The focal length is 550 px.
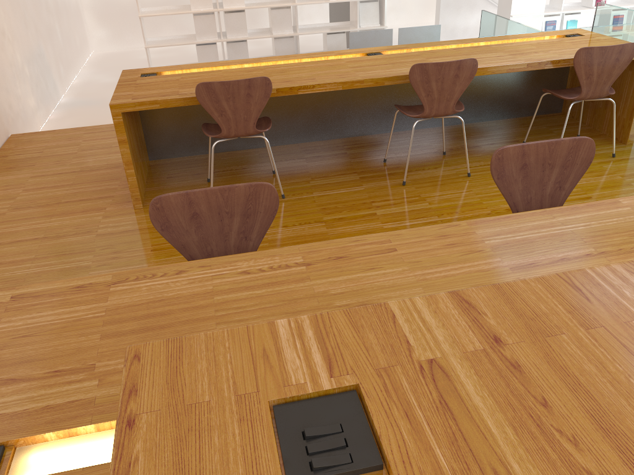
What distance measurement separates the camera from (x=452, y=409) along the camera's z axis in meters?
0.52

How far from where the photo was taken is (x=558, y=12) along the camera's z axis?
7.01 m

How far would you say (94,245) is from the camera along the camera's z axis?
277 cm

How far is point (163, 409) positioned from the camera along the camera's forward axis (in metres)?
0.54

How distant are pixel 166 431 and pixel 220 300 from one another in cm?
81

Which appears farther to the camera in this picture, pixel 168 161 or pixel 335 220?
pixel 168 161

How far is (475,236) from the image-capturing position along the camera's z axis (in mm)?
1522

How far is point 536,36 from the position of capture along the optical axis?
3.78 m

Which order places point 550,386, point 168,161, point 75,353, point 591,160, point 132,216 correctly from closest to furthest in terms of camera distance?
point 550,386 < point 75,353 < point 591,160 < point 132,216 < point 168,161

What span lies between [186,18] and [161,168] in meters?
7.42

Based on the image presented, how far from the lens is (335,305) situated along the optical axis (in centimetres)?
128

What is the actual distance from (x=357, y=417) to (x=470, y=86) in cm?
380

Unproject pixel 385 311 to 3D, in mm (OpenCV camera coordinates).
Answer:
(81, 88, 652)

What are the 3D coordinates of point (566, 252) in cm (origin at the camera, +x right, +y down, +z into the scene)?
(65, 4, 143)

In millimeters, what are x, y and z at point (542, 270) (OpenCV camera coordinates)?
(560, 82, 1366)

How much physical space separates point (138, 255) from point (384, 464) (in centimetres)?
237

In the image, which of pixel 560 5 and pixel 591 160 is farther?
pixel 560 5

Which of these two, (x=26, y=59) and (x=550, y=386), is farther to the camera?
(x=26, y=59)

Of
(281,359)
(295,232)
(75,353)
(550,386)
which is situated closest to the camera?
(550,386)

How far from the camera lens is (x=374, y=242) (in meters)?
1.52

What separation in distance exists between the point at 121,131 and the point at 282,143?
49.8 inches

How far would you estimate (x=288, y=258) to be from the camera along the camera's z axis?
57.6 inches

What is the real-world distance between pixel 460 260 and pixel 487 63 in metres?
2.15
